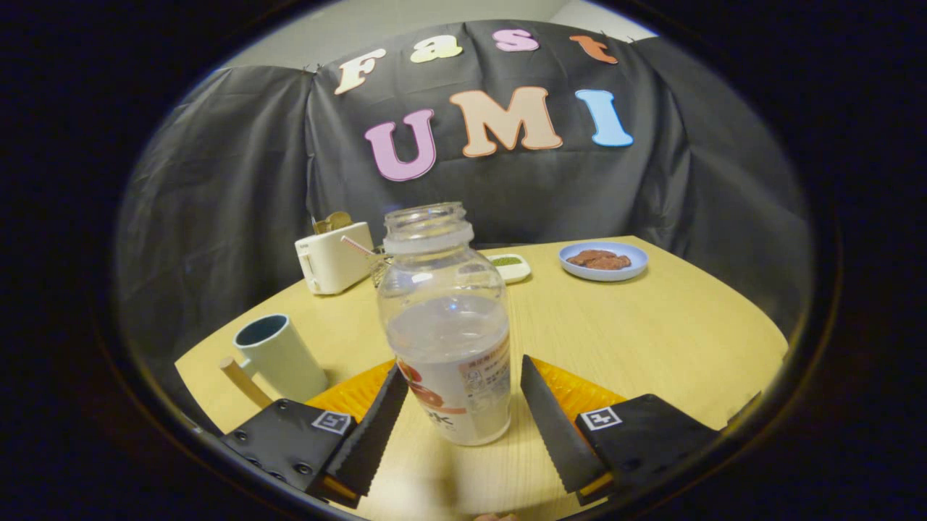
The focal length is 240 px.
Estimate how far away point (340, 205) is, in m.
0.932
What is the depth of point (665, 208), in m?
0.594
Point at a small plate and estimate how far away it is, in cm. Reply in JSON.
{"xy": [606, 276], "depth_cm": 36.9}
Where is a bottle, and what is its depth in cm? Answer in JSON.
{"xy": [442, 286], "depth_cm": 9.5}
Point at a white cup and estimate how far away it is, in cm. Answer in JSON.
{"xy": [281, 352], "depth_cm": 15.6}
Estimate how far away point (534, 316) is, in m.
0.323
